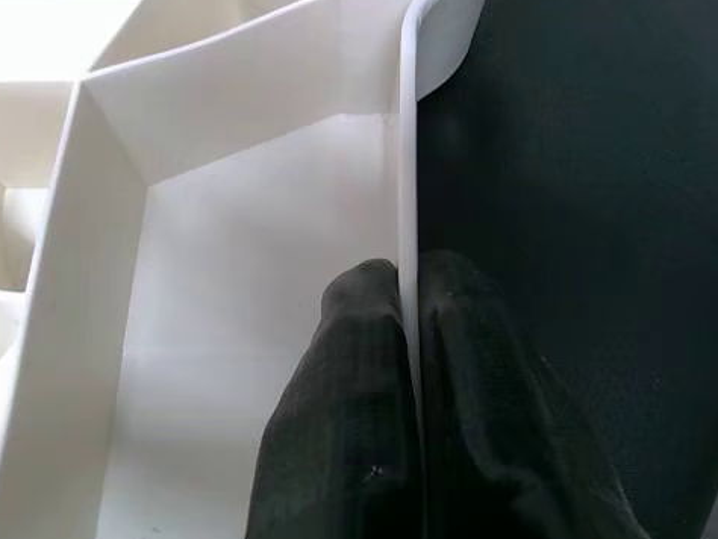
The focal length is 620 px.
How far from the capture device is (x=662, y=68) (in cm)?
16.5

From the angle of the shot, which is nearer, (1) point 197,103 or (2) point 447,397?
(2) point 447,397

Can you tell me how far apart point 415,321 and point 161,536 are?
75mm

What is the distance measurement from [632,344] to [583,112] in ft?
0.207

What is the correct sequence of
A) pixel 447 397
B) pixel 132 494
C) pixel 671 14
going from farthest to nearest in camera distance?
pixel 671 14, pixel 132 494, pixel 447 397

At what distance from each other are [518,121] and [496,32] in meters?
0.031

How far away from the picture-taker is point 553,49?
0.169 m

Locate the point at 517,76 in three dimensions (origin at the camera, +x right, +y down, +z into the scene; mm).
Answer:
(42, -52, 164)

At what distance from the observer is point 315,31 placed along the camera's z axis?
130mm

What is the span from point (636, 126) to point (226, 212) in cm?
10.6

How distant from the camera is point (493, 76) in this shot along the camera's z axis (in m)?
0.163

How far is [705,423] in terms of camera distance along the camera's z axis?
12.6 centimetres

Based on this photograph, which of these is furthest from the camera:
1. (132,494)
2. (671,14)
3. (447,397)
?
(671,14)

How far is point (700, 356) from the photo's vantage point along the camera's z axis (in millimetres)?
131

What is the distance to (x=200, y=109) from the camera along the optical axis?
0.461 ft

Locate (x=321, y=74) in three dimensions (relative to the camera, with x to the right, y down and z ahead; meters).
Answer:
(-0.009, -0.046, 0.143)

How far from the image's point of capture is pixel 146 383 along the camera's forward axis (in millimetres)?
133

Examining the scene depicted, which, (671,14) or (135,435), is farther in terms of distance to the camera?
(671,14)

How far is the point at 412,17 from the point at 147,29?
0.067 metres

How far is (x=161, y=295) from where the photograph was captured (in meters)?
0.141

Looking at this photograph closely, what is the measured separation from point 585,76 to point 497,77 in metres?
0.024

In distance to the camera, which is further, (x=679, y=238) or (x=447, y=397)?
(x=679, y=238)

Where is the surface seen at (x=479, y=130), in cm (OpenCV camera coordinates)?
(3.0, -3.5, 15.5)
